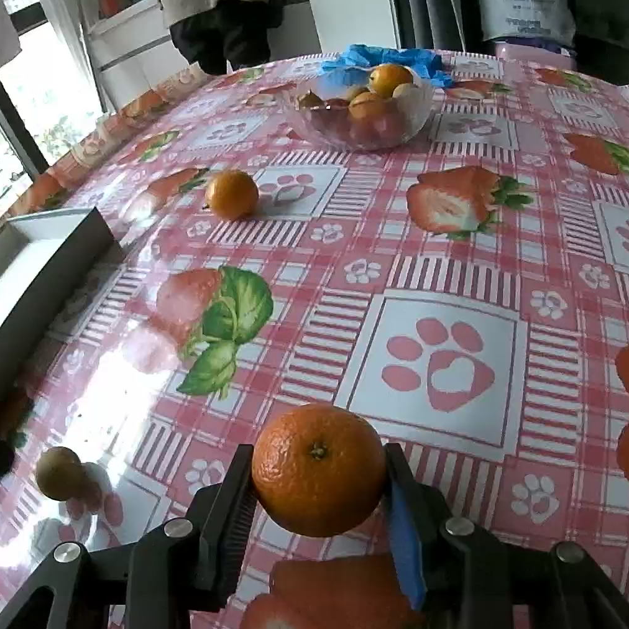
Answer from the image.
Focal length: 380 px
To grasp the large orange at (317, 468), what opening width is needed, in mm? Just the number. 37
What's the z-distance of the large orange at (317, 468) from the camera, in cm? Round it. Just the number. 10
